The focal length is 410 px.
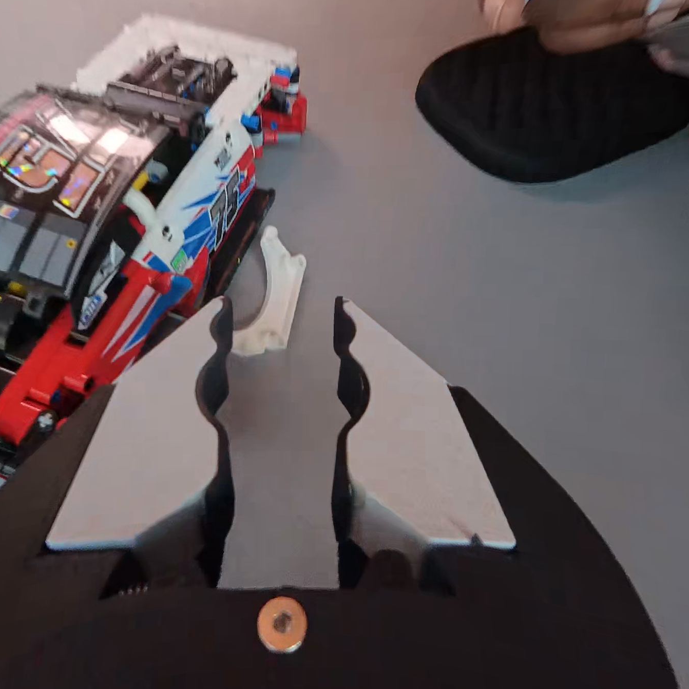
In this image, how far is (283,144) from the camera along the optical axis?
10.42 inches

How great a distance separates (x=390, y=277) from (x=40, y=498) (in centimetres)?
19.2

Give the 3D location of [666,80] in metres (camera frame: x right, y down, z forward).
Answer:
(0.205, -0.174, 0.305)

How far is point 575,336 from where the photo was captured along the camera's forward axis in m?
0.228

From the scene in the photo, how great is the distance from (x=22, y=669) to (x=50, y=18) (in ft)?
1.451

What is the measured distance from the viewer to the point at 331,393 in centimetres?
19.4

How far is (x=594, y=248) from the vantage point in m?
0.257

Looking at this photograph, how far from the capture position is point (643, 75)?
304mm

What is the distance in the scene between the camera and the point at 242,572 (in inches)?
6.13

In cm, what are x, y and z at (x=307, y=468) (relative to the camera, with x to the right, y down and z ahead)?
(-1.8, 5.3, 17.7)

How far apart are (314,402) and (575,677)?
0.472 feet

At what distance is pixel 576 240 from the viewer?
0.847 ft

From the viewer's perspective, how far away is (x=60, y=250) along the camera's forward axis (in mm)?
134

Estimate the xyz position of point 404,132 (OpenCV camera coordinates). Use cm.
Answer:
(3.6, -14.3, 28.4)

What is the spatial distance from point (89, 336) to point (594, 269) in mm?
256

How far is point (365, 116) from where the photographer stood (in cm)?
28.7
